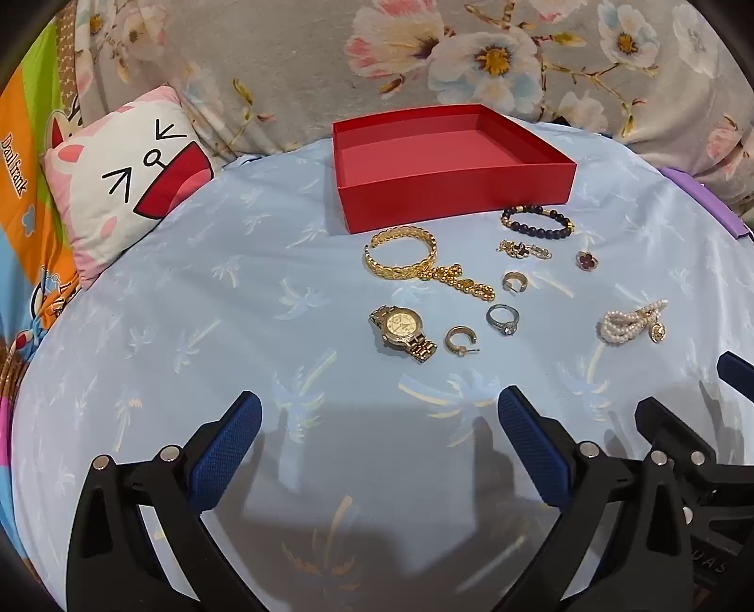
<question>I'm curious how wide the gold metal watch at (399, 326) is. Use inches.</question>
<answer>0.9 inches.</answer>
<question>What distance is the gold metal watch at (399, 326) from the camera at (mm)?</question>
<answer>157 millimeters.</answer>
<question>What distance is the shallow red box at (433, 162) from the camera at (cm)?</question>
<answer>33.6 centimeters.</answer>
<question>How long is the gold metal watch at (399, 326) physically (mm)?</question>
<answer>38 millimeters.</answer>
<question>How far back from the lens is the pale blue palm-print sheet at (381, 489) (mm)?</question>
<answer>109 millimeters.</answer>
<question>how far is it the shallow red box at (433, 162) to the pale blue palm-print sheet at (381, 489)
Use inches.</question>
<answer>14.0 inches.</answer>
